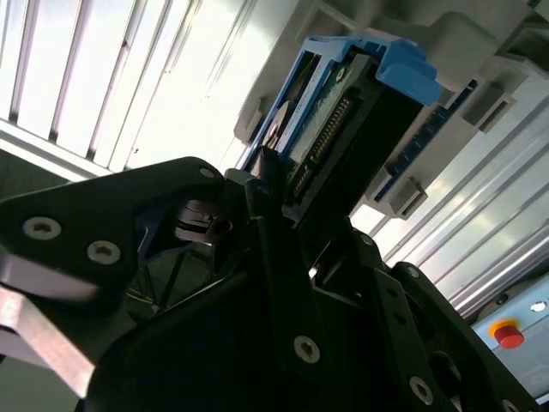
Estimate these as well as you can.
Comparing the point at (307, 239) with the point at (105, 193), the object at greater depth is the point at (307, 239).
Comparing the point at (434, 295) with the point at (291, 361), the object at greater depth is the point at (434, 295).
Comparing the point at (421, 83) with the point at (67, 372), the object at greater depth is the point at (421, 83).
Looking through the camera, the point at (422, 306) is about 10.7 cm away.
The estimated distance from the point at (421, 83) to the point at (67, 372) is 10.8 cm.
